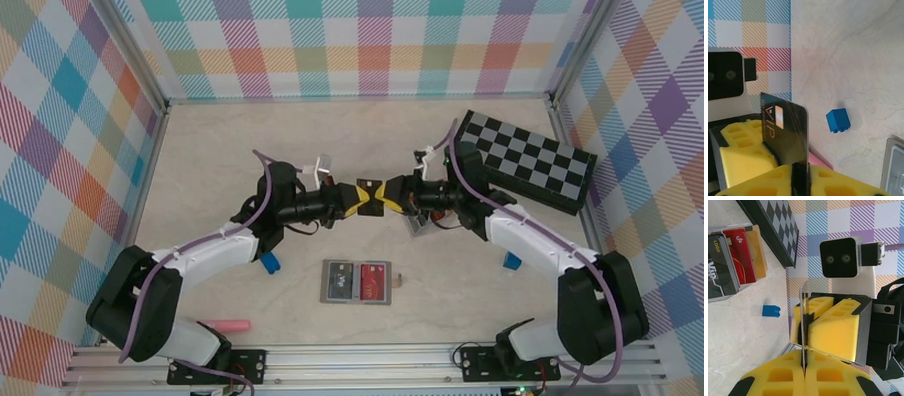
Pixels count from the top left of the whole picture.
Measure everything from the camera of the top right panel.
Operator: Gripper pointing at the black card at (x=785, y=131) with under 0.05 metres of offset from its axis? Answer yes or no.
Robot: Yes.
Operator: By how much should the gripper move forward to bring its tips level with the black card at (x=785, y=131)?
Robot: 0.010 metres.
